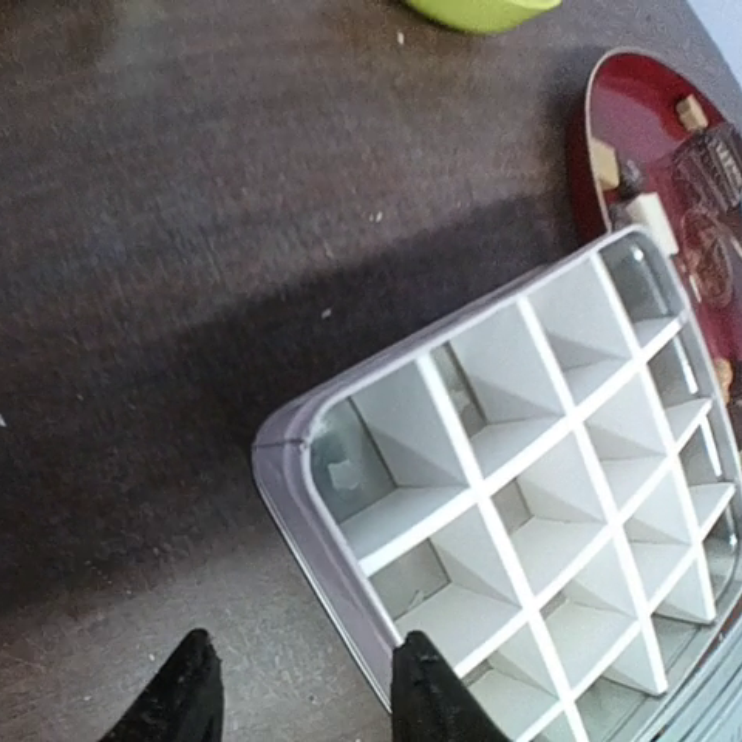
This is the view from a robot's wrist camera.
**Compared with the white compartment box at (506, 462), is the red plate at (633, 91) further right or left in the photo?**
Right.

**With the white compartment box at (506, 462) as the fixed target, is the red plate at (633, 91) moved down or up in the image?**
Down.

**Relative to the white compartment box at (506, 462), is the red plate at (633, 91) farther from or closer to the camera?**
Farther.

